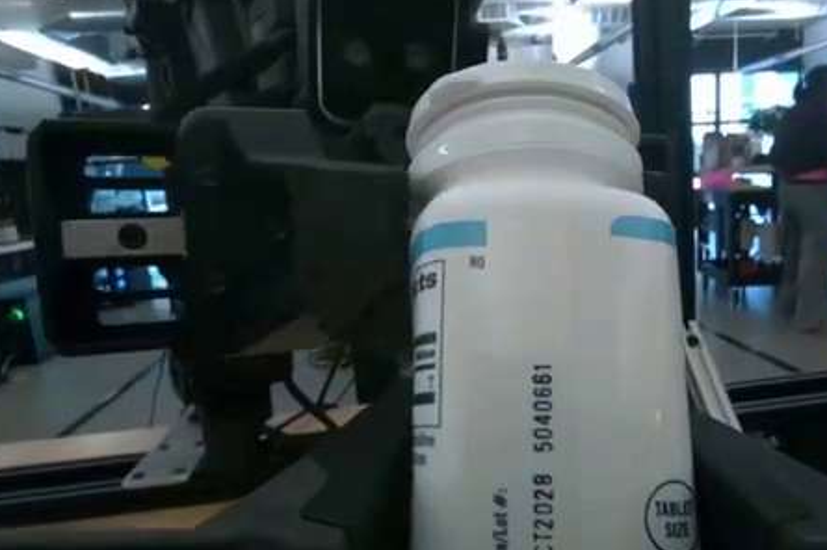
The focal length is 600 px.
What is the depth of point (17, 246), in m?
3.938
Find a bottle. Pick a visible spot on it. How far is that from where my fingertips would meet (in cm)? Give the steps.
Where the fingertips would meet: at (523, 407), depth ≈ 11.0 cm
Bottle: at (556, 547), depth ≈ 7.1 cm
Ahead = object depth - fingertip depth = 7.1 - 11.0 = -3.9 cm
Right of the fingertips ≈ 0.0 cm
Down from the fingertips ≈ 1.0 cm
Straight-line distance = √(ahead² + right² + down²) = √((-3.9)² + 0.0² + 1.0²) = 4.0 cm
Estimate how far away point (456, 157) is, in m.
0.090
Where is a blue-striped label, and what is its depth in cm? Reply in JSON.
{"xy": [459, 233], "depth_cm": 8.1}
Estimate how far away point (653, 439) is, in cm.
7.4
